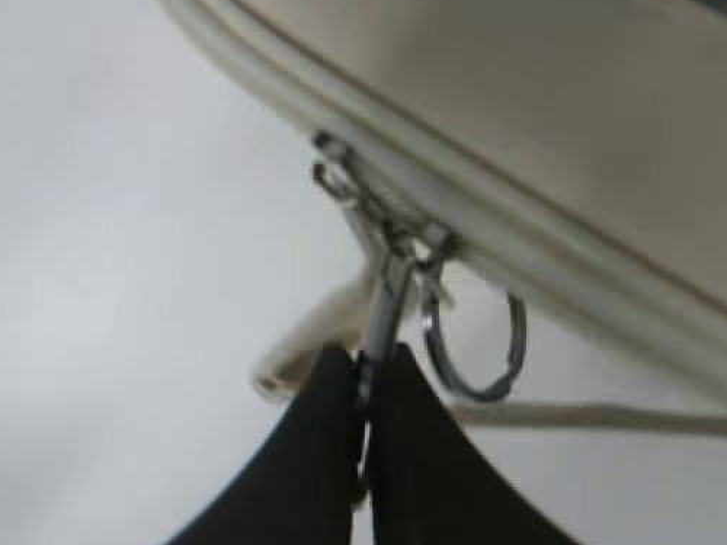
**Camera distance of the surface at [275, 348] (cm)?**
25.4 centimeters

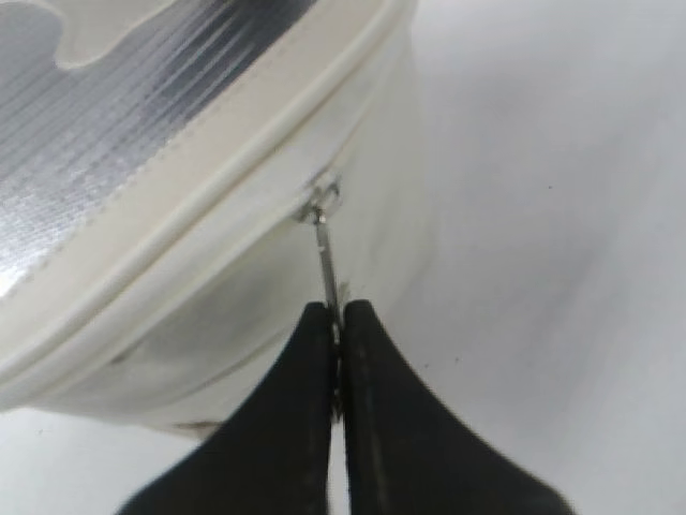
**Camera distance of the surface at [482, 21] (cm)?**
25.5 centimeters

